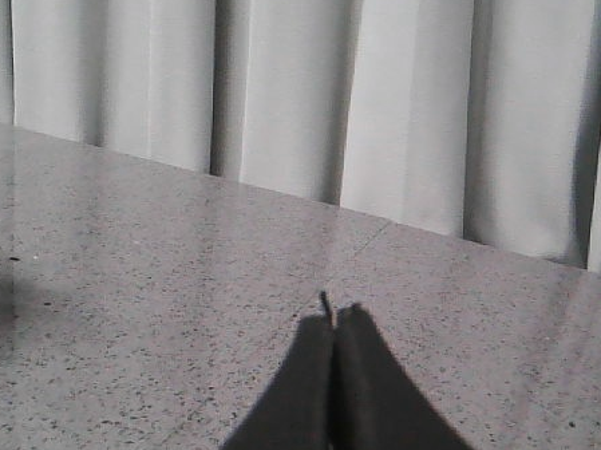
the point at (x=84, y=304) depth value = 43.1 cm
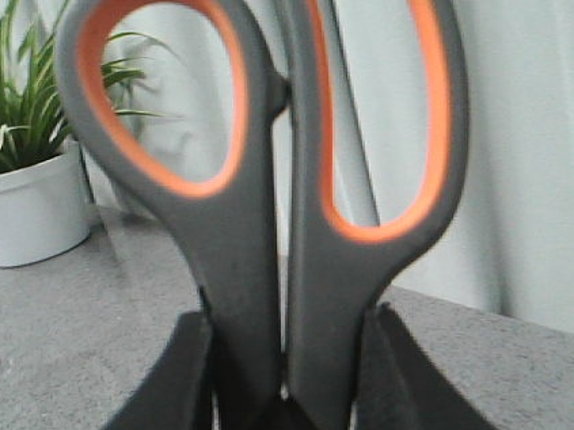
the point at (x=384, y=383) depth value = 9.0 cm
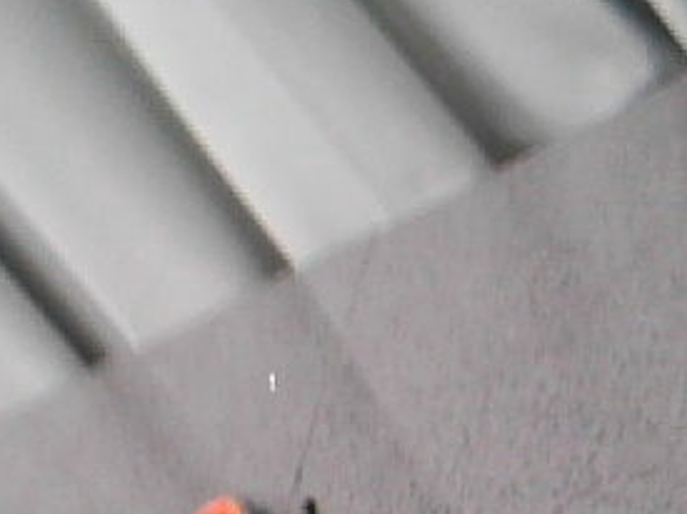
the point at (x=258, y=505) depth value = 46.9 cm
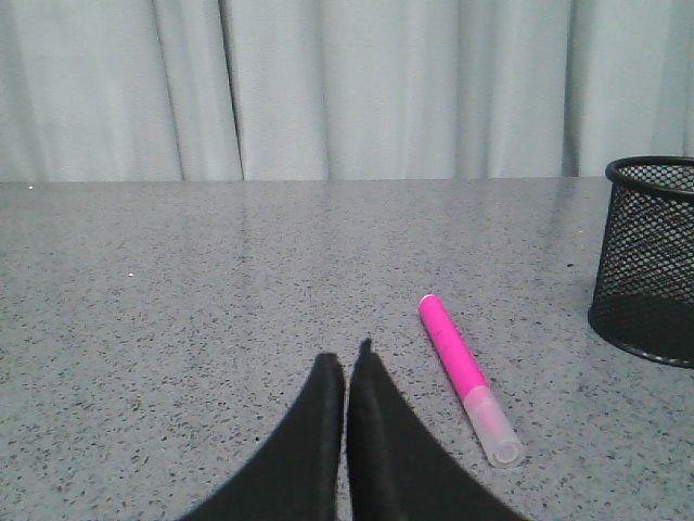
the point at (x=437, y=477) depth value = 7.0 cm
